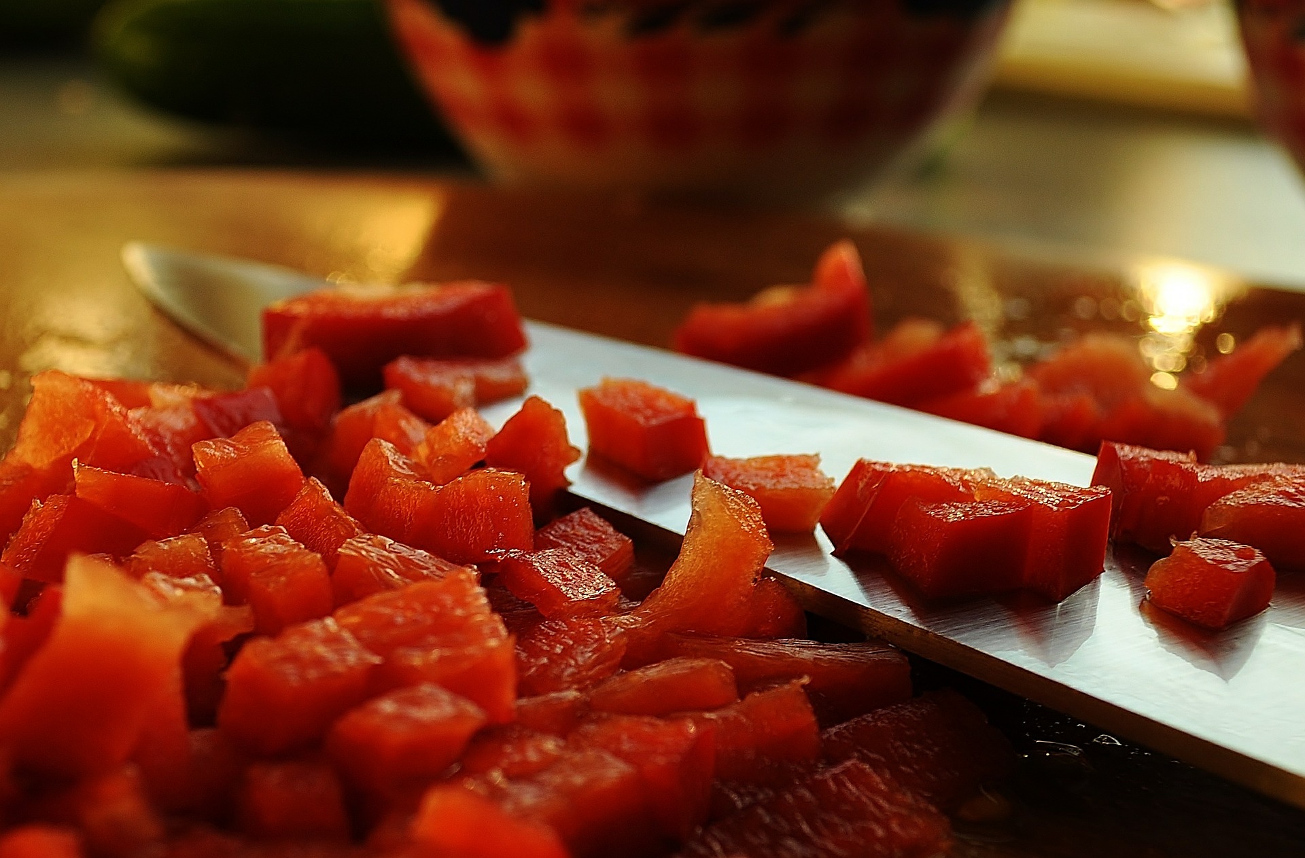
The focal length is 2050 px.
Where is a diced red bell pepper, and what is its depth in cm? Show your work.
Location: (395, 325)
Opposite edges: (262, 333), (518, 320)
Apparent size = sqrt((518 - 262)^2 + (333 - 320)^2) = 256 px
True size: about 3.0 cm
Distance = focal length * true size / apparent size = 2050 * 3.0 / 256 = 24.0 cm
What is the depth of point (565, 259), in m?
0.304
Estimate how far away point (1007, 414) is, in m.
0.231
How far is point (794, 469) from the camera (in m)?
0.205
